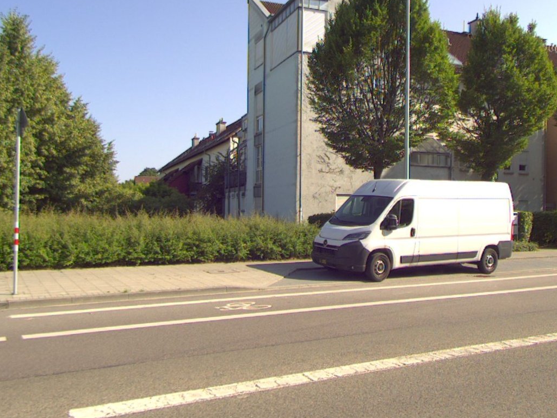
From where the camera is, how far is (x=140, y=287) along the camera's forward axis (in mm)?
10256

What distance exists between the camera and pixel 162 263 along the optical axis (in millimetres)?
13942

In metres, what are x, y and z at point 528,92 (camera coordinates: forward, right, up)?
(20.07, 9.42, 4.21)

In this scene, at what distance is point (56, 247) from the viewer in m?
13.2

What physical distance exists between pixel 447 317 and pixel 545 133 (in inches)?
1179

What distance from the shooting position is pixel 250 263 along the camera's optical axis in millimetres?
14276

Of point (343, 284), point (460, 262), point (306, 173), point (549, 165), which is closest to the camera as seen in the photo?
point (343, 284)

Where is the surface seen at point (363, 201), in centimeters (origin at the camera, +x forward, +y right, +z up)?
(1505, 238, 21)

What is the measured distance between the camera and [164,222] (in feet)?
48.4

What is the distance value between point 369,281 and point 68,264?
289 inches

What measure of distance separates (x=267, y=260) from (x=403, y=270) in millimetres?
3700

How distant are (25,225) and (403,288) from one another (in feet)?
29.7

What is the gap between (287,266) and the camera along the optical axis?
13.9 meters

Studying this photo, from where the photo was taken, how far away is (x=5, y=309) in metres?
8.69

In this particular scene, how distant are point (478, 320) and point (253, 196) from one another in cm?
2340

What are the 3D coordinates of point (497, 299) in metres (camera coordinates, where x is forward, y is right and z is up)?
(9.09, 3.74, -1.48)

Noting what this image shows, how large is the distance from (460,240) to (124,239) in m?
8.97

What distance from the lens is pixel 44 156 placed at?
80.8ft

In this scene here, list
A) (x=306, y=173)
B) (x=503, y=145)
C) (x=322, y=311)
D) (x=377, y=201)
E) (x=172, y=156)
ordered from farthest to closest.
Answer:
1. (x=172, y=156)
2. (x=306, y=173)
3. (x=503, y=145)
4. (x=377, y=201)
5. (x=322, y=311)

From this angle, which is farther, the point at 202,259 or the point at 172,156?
the point at 172,156

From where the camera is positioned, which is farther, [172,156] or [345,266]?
[172,156]

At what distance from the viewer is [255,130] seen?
98.5 feet

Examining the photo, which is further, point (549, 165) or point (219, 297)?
point (549, 165)
